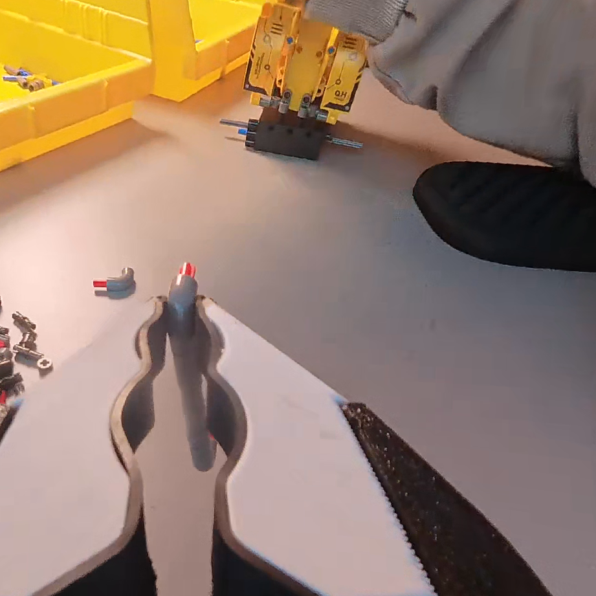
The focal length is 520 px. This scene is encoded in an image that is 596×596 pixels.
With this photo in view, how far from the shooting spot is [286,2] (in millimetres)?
435

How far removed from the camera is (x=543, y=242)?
407mm

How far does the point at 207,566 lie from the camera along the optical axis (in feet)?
0.609

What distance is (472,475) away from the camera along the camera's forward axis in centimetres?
25.3

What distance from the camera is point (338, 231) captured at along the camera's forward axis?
39.9 centimetres

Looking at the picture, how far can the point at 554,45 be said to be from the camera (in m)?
0.392
